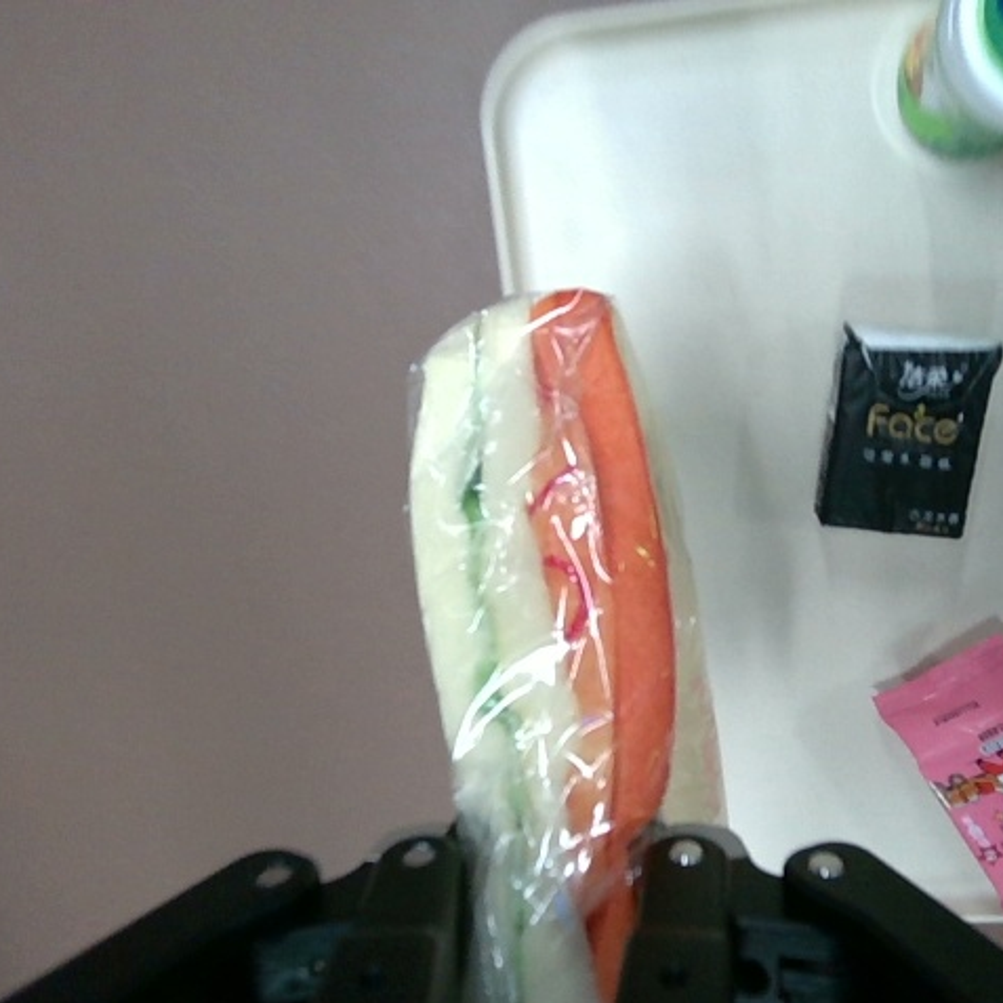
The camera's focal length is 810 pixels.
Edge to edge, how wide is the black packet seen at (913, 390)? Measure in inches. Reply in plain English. Approximately 2.1 inches.
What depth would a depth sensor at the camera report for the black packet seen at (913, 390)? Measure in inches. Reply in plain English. Roughly 11.1 inches from the viewpoint.
